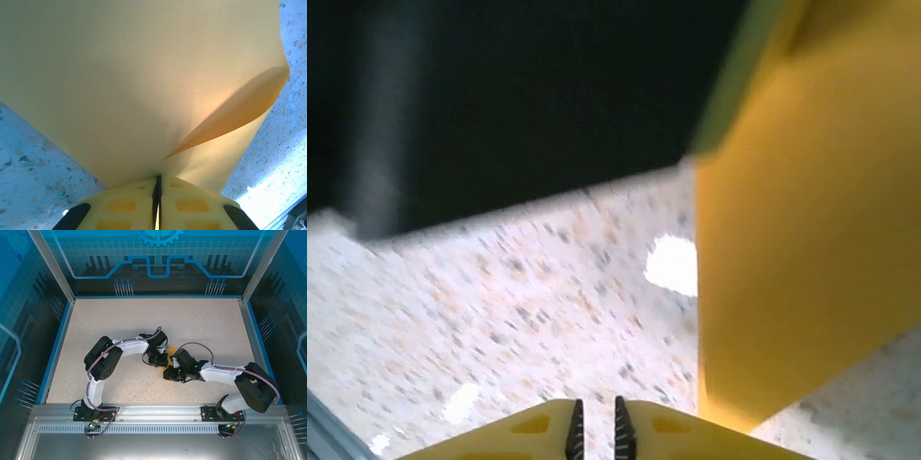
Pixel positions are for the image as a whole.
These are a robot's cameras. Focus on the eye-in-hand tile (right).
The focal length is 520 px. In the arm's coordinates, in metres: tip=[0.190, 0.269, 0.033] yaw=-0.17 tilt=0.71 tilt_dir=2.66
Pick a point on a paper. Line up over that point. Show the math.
Paper: at (871, 172)
Going straight down, the gripper lands at: (680, 362)
Offset right in the image ≈ 0.034 m
Offset up in the image ≈ 0.044 m
Image right, in the arm's axes = (cos(yaw), sin(yaw)) = (cos(-0.17), sin(-0.17)) = (0.986, -0.169)
Image up, in the arm's axes = (-sin(yaw), cos(yaw)) = (0.169, 0.986)
Move = offset right × image right + offset up × image up = 0.034 × (0.986, -0.169) + 0.044 × (0.169, 0.986) = (0.041, 0.038) m
New position = tip + move = (0.190, 0.269) + (0.041, 0.038) = (0.231, 0.307) m
Length of the move = √(0.041² + 0.038²) = 0.056 m
Lined up before the move (within 0.02 m)? 0.056 ≥ 0.02, so no
